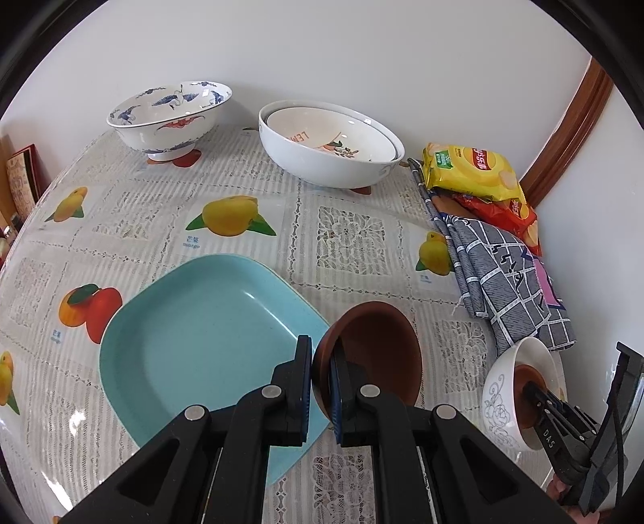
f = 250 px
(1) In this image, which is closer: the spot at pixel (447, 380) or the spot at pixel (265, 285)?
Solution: The spot at pixel (265, 285).
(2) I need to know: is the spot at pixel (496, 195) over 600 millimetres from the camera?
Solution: No.
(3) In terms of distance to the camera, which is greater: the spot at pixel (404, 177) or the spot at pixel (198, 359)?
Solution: The spot at pixel (404, 177).
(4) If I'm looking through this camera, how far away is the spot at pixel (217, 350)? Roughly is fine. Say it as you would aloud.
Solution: One hundred sixty millimetres.
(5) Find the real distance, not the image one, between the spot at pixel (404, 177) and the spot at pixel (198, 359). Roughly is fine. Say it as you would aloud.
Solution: Three hundred ninety-five millimetres.
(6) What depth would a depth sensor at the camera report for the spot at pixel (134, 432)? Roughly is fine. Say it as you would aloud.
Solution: Ninety-four millimetres.
